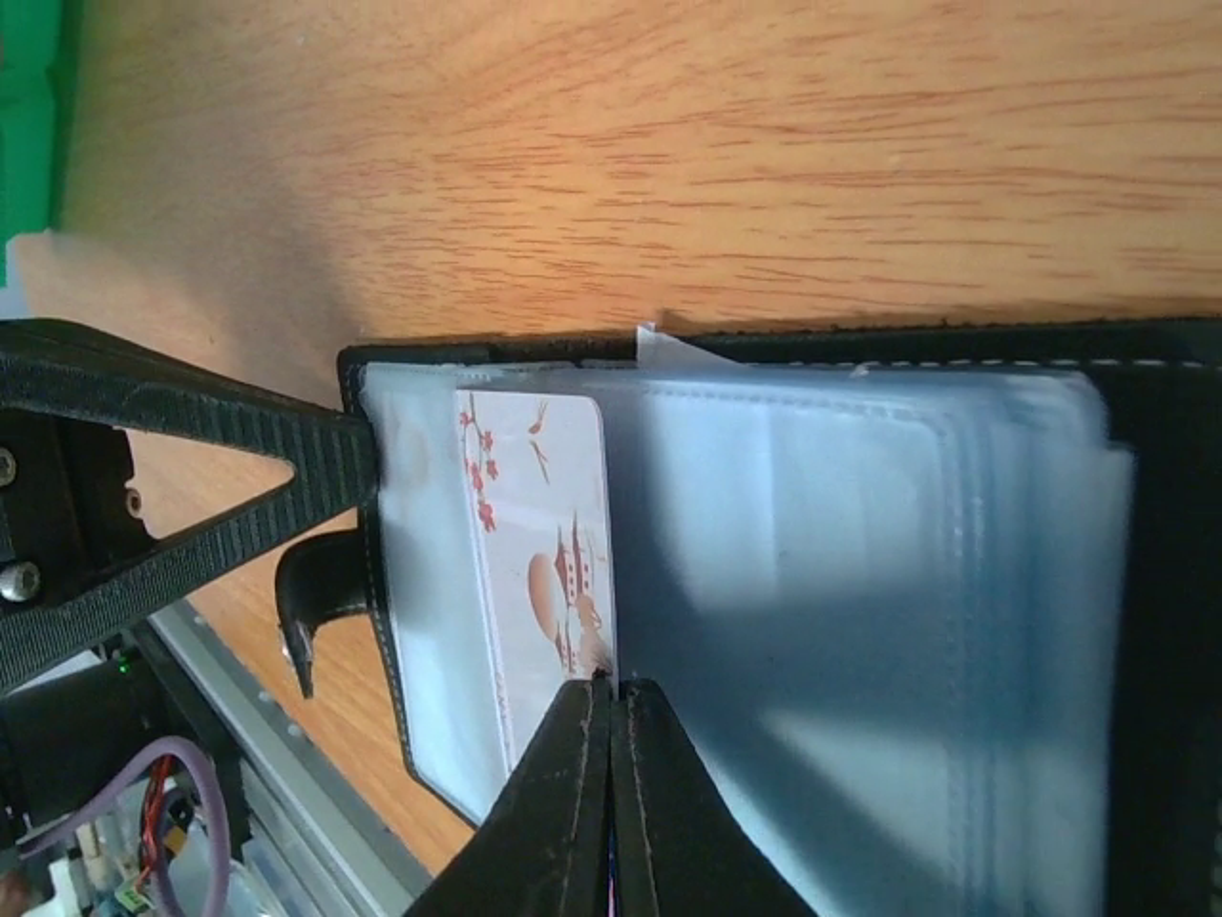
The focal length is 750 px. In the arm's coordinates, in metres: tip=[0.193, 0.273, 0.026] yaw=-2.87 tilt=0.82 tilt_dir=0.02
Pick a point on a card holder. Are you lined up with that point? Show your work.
Card holder: at (1156, 373)
Spot straight below the gripper: (700, 668)
Gap right in the picture ≈ 0.048 m
Gap up in the picture ≈ 0.048 m
Picture right, in the arm's axes = (cos(yaw), sin(yaw)) = (cos(-2.87), sin(-2.87)) = (-0.963, -0.268)
Picture up, in the arm's axes = (-sin(yaw), cos(yaw)) = (0.268, -0.963)
Move = gap right × picture right + gap up × picture up = 0.048 × (-0.963, -0.268) + 0.048 × (0.268, -0.963) = (-0.033, -0.059) m
Target = tip + move = (0.193, 0.273) + (-0.033, -0.059) = (0.160, 0.214) m
Distance to move = √((-0.033)² + (-0.059)²) = 0.068 m
Lined up (within 0.02 m)? 0.068 ≥ 0.02, so no
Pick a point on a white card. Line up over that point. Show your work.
White card: at (531, 447)
Spot straight below the gripper: (700, 668)
Gap right in the picture ≈ -0.015 m
Gap up in the picture ≈ 0.032 m
Picture right, in the arm's axes = (cos(yaw), sin(yaw)) = (cos(-2.87), sin(-2.87)) = (-0.963, -0.268)
Picture up, in the arm's axes = (-sin(yaw), cos(yaw)) = (0.268, -0.963)
Move = gap right × picture right + gap up × picture up = -0.015 × (-0.963, -0.268) + 0.032 × (0.268, -0.963) = (0.023, -0.027) m
Target = tip + move = (0.193, 0.273) + (0.023, -0.027) = (0.216, 0.246) m
Distance to move = √(0.023² + (-0.027)²) = 0.035 m
Lined up to begin with (within 0.02 m)? 0.035 ≥ 0.02, so no
